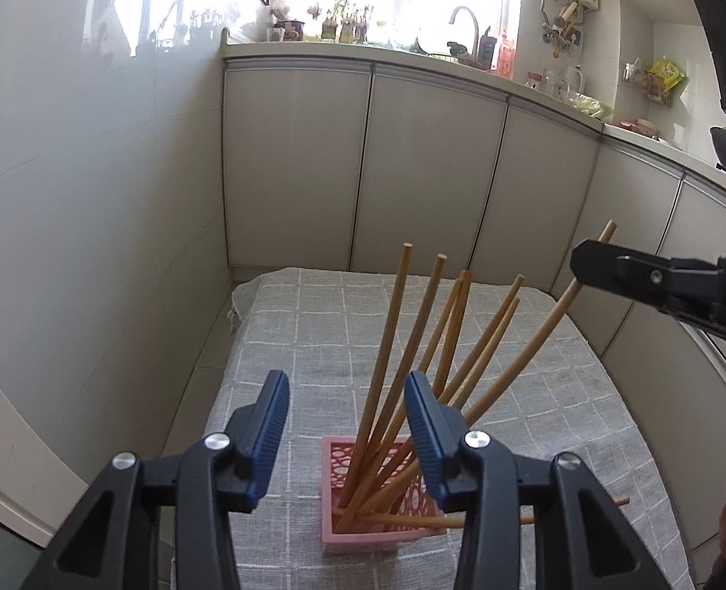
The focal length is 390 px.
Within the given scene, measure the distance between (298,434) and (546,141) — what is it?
101.3cm

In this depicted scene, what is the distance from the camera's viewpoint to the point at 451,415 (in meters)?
0.082

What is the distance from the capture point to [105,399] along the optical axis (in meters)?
0.358

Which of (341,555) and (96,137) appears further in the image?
(96,137)

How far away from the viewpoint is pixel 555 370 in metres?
0.439

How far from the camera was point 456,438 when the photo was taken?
7.2 cm

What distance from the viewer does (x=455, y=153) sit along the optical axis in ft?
2.721

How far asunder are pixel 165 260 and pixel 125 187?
0.204 metres

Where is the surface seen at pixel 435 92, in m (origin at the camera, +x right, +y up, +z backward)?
(0.198, 0.535, -0.729)

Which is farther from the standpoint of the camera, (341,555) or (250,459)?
(341,555)

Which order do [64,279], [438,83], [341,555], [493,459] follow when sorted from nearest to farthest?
[493,459]
[341,555]
[64,279]
[438,83]

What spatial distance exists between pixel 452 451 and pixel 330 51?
863 mm

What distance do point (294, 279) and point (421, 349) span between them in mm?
246

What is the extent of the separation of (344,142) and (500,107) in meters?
0.459

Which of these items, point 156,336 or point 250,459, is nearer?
point 250,459

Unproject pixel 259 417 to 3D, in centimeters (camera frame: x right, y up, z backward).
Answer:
(-2.6, -3.2, -7.7)

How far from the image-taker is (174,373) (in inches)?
24.35

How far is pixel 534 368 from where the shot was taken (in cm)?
44.1

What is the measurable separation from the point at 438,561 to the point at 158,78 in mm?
758

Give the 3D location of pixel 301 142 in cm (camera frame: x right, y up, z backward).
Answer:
(-15.7, 40.3, -78.4)

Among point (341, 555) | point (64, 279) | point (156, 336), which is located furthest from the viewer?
point (156, 336)

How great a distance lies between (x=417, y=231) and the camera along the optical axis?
957 mm

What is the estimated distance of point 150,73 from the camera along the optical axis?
35.8 cm
